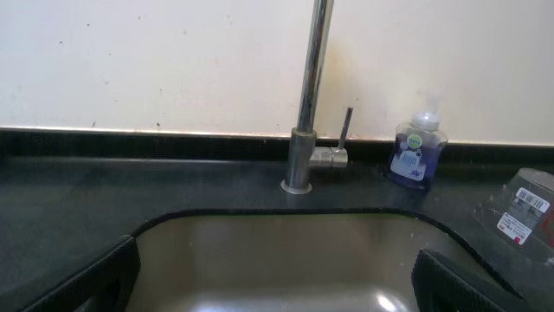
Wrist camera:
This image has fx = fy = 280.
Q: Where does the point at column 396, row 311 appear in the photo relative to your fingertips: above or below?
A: below
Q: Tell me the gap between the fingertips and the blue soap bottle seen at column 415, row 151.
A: 43.2 centimetres
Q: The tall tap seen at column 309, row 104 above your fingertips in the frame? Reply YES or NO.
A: YES
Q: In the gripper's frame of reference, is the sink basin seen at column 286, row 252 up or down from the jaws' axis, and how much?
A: 20.5 centimetres down
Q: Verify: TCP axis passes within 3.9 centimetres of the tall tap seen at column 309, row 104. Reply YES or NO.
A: NO
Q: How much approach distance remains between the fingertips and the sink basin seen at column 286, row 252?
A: 19.6 centimetres
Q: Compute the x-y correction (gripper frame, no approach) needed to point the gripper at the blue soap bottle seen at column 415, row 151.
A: 22.2 centimetres to the right / 13.2 centimetres down
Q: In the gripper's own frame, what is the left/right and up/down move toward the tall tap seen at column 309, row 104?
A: 3.8 centimetres to the right / 3.7 centimetres down
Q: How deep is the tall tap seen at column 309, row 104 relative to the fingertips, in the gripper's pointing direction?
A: 29.2 centimetres
